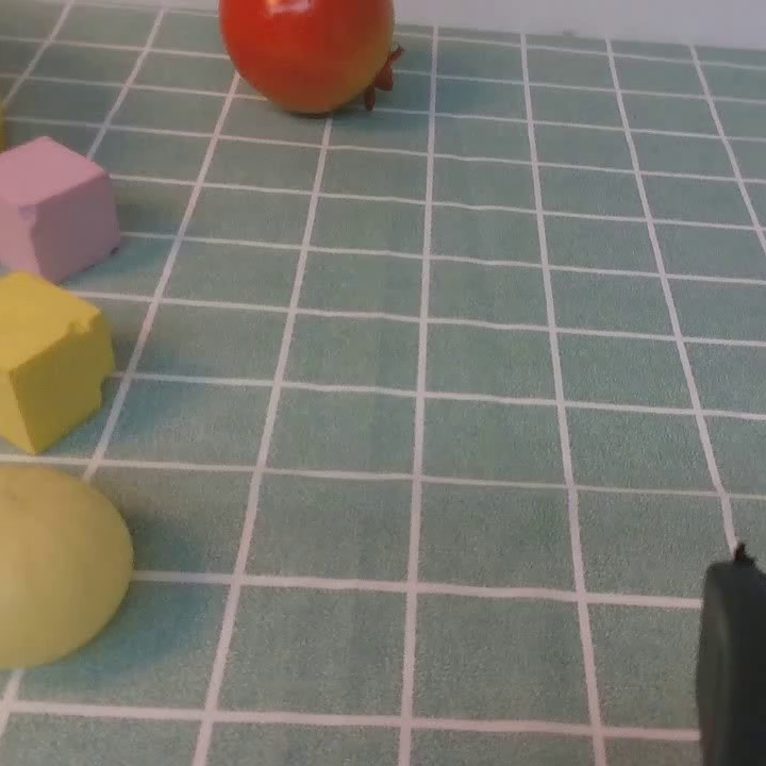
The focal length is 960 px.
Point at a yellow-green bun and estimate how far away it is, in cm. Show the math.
Pixel: (9, 566)
Endpoints: (9, 466), (9, 669)
Size in pixels = 669 - 466 = 203 px
Physical size ≈ 4.9 cm
Depth = focal length · physical size / size in pixels = 960 · 4.9 / 203 = 23.2 cm
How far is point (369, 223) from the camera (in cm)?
39.8
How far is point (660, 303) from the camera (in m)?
0.378
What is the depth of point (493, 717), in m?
0.245
